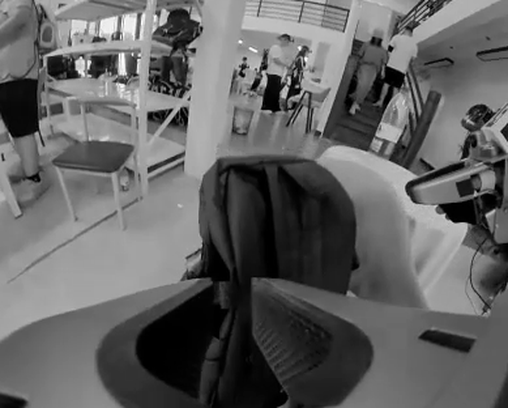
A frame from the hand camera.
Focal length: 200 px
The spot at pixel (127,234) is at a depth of 3.5 ft.
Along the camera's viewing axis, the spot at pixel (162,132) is 5.8 ft out.
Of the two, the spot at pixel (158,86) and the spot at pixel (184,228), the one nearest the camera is the spot at pixel (184,228).
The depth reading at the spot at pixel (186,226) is 4.1 ft.
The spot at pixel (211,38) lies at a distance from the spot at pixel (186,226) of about 4.3 ft.
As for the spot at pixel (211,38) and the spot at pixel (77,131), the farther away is the spot at pixel (77,131).
